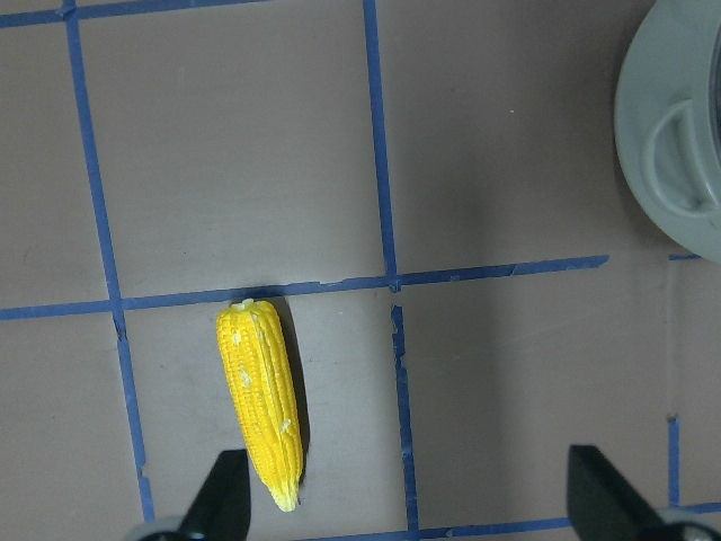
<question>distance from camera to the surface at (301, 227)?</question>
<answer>Depth: 44.3 centimeters.</answer>
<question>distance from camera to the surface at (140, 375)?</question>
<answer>Depth: 46.2 centimeters.</answer>
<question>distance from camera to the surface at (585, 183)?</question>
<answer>Depth: 43.6 centimeters.</answer>
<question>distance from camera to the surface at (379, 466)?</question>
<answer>Depth: 47.4 centimeters.</answer>
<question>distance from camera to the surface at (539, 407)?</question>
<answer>Depth: 46.5 centimeters.</answer>
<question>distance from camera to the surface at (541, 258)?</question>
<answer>Depth: 44.6 centimeters.</answer>
